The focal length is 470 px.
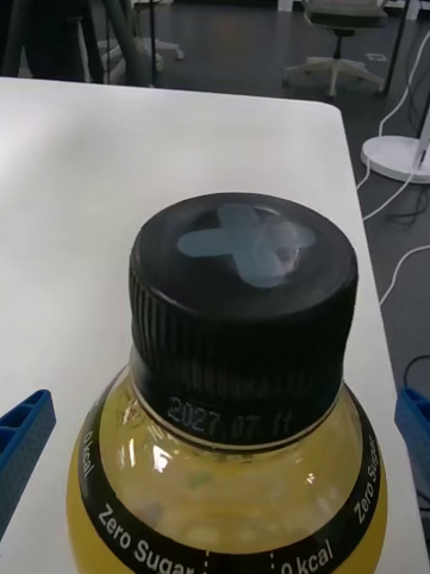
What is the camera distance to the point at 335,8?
2677mm

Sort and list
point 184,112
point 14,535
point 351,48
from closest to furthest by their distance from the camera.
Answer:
1. point 14,535
2. point 184,112
3. point 351,48

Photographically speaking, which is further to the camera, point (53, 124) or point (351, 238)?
point (53, 124)

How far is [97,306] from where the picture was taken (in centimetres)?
35.6

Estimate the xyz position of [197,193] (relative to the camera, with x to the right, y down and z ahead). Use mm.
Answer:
(-19, -99, 491)

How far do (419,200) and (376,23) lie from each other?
1.38 meters

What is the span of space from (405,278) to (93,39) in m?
1.26

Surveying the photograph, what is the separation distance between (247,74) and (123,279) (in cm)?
335.3

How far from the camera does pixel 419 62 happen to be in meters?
3.42

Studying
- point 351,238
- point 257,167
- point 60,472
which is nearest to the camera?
point 60,472

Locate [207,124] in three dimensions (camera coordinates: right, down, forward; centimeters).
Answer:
(-1.0, -22.5, 64.0)

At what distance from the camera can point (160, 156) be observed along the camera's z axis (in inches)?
22.00

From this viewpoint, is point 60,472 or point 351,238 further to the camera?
point 351,238

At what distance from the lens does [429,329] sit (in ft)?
4.55

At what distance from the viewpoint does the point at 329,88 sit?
3074 millimetres

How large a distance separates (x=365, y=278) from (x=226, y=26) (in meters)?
4.92

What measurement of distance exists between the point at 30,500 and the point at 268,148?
473 millimetres

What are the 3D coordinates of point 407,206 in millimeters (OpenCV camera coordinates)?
(817, -341, 1944)

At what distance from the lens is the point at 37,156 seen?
551 mm

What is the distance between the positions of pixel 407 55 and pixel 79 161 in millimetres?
3873

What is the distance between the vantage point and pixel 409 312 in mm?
1443

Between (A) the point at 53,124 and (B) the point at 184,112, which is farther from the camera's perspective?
(B) the point at 184,112

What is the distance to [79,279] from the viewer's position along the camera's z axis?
0.38 metres
